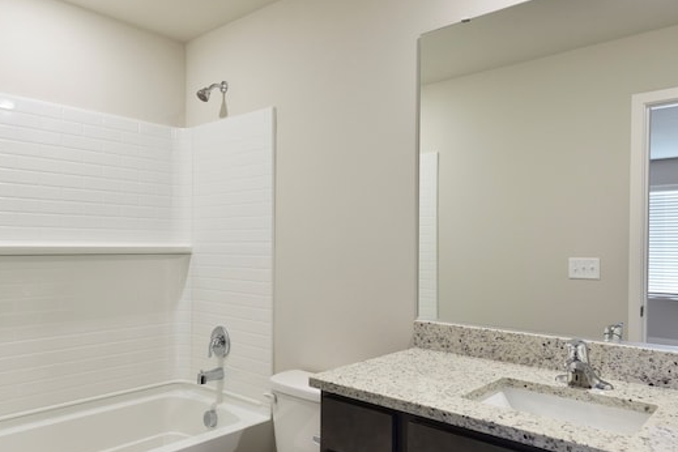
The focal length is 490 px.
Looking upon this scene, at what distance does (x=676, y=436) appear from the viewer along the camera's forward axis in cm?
92

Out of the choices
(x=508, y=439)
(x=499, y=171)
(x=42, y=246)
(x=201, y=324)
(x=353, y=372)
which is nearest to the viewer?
(x=508, y=439)

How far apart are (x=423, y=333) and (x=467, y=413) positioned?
727 mm

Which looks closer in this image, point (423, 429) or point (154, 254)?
point (423, 429)

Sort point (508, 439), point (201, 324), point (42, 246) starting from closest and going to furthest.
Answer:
point (508, 439) < point (42, 246) < point (201, 324)

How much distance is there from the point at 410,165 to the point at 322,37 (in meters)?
0.80

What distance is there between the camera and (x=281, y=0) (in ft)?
8.01

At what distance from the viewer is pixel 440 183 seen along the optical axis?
183 centimetres

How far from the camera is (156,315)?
111 inches

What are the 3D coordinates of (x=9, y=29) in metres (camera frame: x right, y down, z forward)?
(-1.53, -0.92, 2.41)

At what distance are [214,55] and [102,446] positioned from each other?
2.16m

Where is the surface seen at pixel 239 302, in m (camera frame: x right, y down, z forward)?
(-0.52, 0.41, 2.61)

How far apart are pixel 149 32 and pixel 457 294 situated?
233 cm

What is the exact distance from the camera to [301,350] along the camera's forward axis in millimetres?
2282

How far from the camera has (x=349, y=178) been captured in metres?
2.11

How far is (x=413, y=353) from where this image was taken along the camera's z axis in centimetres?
171

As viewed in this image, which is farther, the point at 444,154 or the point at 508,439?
the point at 444,154

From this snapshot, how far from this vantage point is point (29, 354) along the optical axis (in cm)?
238

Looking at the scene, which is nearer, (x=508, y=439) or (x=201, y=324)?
(x=508, y=439)

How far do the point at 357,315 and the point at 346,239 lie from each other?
1.07ft

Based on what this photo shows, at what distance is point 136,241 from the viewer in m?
2.77

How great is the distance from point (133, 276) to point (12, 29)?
130 centimetres

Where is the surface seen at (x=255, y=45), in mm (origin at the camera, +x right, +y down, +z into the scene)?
(-427, -932, 2586)
